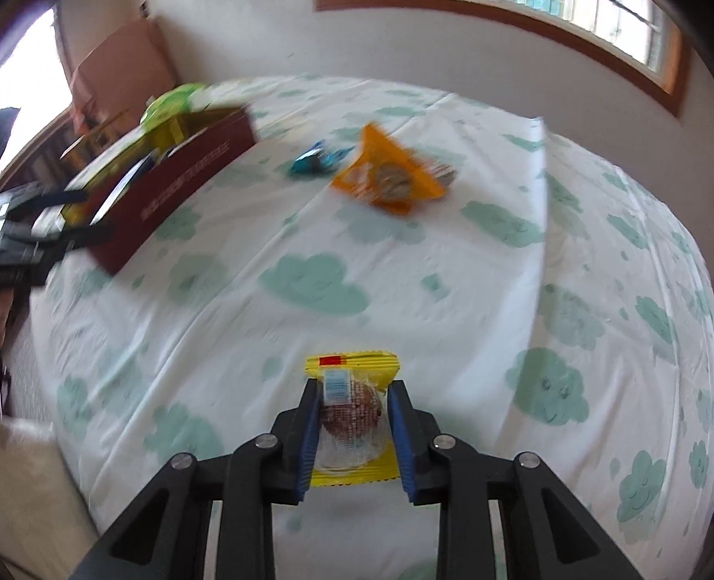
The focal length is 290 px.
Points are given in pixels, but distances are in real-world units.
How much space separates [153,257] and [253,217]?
0.316 ft

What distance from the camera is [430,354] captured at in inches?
5.66

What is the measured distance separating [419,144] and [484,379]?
253 mm

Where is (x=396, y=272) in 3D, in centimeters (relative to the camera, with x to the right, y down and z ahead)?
(2.5, -1.1, 17.6)

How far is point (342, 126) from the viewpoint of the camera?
31.2 cm

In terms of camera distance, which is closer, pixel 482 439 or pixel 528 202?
pixel 482 439

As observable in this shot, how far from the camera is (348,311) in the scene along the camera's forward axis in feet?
0.526

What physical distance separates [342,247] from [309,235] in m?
0.027

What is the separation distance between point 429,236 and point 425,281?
0.040 meters

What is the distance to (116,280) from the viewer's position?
0.611ft

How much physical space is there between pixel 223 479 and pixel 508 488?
8.2 cm

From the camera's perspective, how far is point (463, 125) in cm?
31.9

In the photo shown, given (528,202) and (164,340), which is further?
(528,202)

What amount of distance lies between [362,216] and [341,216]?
0.050 feet

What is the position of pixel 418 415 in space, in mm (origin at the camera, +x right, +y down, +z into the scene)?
(22, 44, 91)

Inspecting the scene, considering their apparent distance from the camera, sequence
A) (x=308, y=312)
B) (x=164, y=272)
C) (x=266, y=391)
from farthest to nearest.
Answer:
(x=164, y=272) → (x=308, y=312) → (x=266, y=391)

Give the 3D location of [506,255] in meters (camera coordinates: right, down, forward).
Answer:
(0.106, -0.026, 0.183)

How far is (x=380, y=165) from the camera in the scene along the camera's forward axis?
183 mm

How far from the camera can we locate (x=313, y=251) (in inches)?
7.41

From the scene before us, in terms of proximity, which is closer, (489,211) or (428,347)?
(428,347)

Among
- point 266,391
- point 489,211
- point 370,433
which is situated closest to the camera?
point 370,433

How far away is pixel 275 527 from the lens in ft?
0.303

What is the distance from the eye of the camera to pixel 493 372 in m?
0.134
